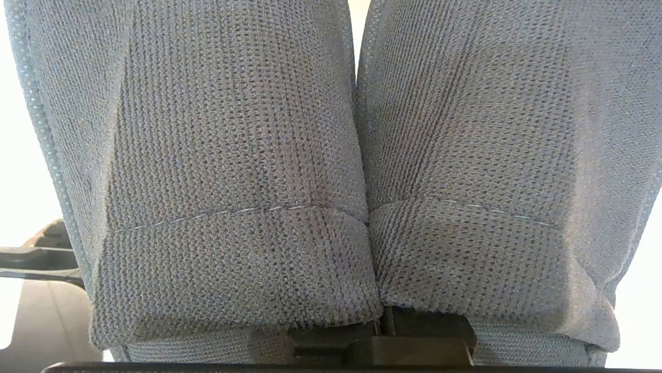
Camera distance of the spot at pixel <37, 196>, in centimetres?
51
